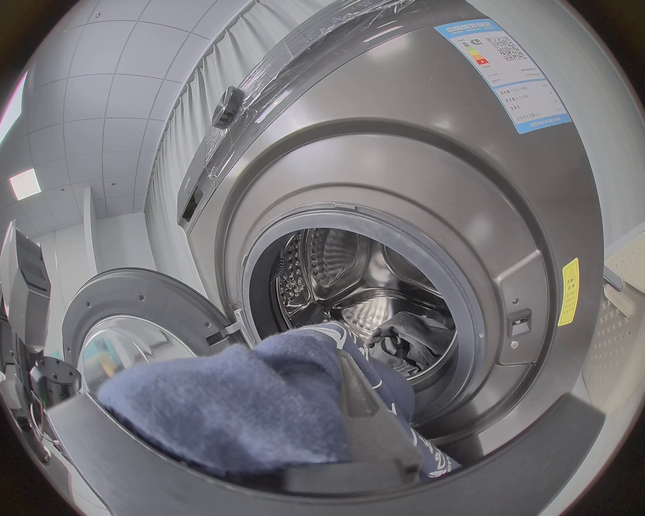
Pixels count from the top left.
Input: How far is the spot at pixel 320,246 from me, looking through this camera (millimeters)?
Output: Roughly 527 millimeters
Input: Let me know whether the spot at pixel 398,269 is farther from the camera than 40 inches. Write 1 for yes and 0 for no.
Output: 0
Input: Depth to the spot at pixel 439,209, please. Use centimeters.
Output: Roughly 11.2 centimeters
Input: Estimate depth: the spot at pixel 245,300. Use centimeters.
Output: Roughly 25.9 centimeters
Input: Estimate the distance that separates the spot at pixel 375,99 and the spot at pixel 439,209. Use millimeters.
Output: Roughly 100 millimeters
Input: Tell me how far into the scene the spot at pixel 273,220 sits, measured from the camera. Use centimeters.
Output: Roughly 19.3 centimeters
